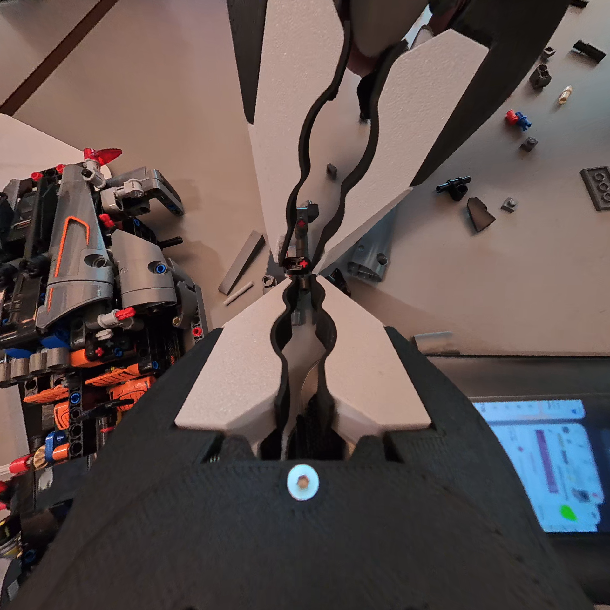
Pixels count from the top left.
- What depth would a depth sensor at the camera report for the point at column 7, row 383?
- Around 0.120 meters
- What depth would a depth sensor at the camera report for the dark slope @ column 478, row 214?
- Around 0.172 meters
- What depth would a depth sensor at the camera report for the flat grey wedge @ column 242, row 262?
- Around 0.177 meters
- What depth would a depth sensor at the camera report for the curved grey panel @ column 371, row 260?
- Around 0.162 meters
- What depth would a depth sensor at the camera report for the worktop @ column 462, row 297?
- Around 0.166 meters
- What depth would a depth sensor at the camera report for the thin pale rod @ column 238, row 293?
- Around 0.175 meters
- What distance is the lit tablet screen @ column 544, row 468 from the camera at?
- Around 0.127 meters
